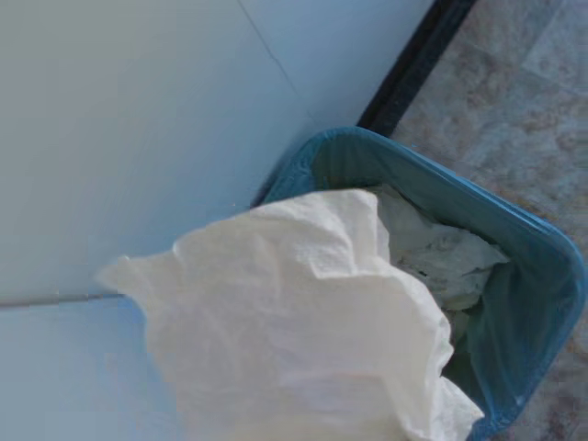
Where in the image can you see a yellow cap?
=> no yellow cap in this image
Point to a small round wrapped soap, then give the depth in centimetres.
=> not found
